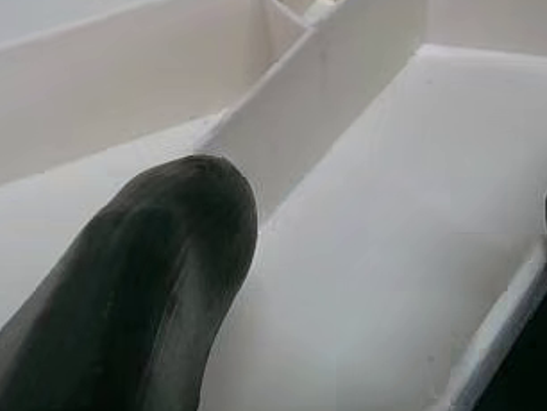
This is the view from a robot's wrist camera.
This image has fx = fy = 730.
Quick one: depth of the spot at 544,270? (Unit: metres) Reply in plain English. Approximately 0.100 meters.
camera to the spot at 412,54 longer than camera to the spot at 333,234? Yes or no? Yes
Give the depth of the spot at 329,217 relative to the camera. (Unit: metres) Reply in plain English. About 0.141 meters from the camera.
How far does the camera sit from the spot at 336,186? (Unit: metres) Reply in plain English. Around 0.145 meters.
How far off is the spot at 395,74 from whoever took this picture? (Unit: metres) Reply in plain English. Its depth is about 0.165 meters.
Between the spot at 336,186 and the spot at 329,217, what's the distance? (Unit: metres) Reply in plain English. 0.007 meters or so.
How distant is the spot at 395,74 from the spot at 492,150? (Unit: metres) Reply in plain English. Close to 0.034 meters.
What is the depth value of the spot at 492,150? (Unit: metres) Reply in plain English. Somewhere near 0.142 meters.
